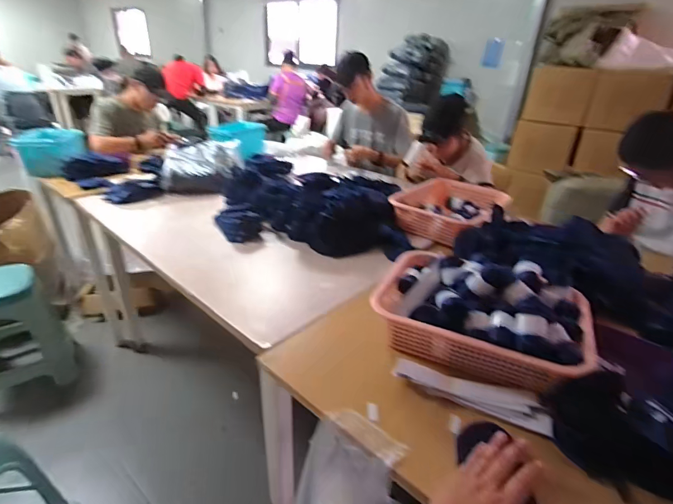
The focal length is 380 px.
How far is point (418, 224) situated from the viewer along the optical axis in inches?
47.55

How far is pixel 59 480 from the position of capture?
1.325 m

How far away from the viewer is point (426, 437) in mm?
600

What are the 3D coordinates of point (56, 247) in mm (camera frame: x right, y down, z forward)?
(-1508, -23, 2051)

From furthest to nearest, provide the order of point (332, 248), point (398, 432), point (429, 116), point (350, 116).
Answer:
point (350, 116)
point (429, 116)
point (332, 248)
point (398, 432)

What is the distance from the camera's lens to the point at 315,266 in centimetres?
114.8

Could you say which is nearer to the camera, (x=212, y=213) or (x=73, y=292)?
(x=212, y=213)

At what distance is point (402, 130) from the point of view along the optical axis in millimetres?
1930

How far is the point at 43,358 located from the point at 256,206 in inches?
44.72

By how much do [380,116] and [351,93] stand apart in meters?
0.196

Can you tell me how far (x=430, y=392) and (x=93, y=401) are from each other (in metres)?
1.621

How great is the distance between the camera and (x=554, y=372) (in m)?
0.620

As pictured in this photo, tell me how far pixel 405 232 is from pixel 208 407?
47.48 inches

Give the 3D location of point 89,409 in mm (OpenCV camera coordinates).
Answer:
(-1059, 676, 1633)

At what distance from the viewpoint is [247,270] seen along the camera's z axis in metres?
1.164

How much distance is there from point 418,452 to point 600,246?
0.703 meters

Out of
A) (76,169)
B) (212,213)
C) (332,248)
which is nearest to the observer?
(332,248)

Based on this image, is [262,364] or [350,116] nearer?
[262,364]

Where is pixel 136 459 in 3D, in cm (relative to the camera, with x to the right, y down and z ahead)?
(-79.2, 82.1, 150.6)

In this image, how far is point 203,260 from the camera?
3.848 ft

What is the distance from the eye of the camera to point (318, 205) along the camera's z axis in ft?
3.796

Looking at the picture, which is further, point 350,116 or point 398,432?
point 350,116

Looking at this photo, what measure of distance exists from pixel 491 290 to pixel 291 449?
57.9 centimetres
